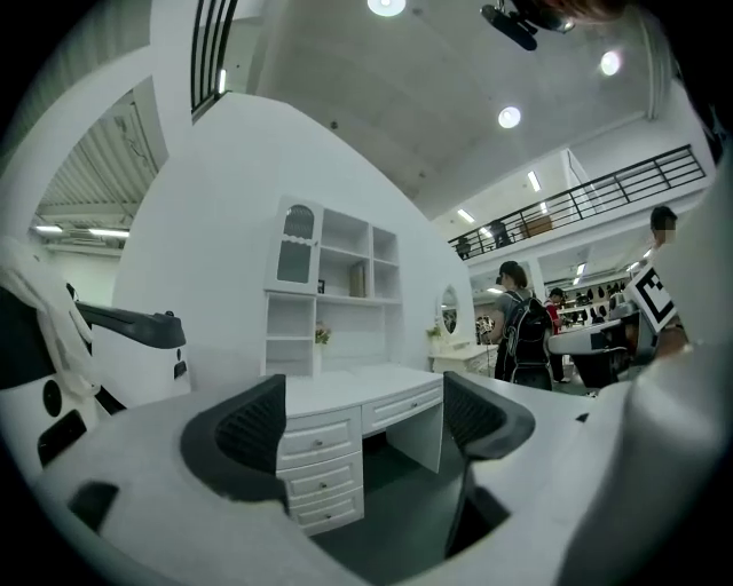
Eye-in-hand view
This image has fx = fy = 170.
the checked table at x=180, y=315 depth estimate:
no checked table visible
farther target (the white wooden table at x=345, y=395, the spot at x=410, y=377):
the spot at x=410, y=377
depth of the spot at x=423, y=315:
1.85 meters
